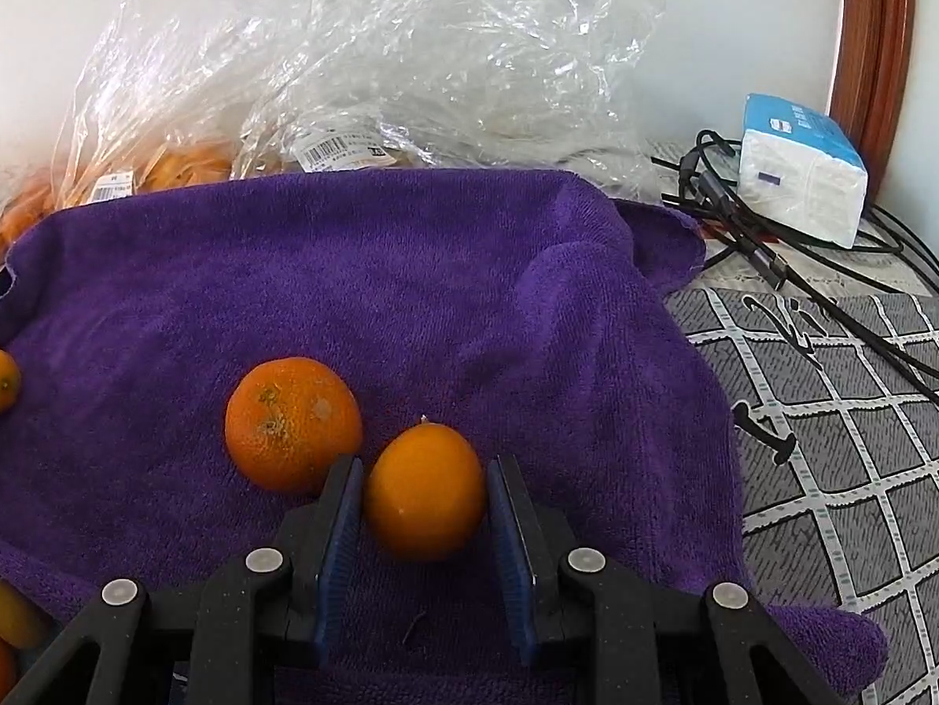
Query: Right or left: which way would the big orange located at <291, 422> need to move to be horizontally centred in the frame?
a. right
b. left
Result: a. right
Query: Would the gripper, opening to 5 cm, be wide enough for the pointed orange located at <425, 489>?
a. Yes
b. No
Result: a. Yes
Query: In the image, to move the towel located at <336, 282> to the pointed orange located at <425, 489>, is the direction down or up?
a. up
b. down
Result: b. down
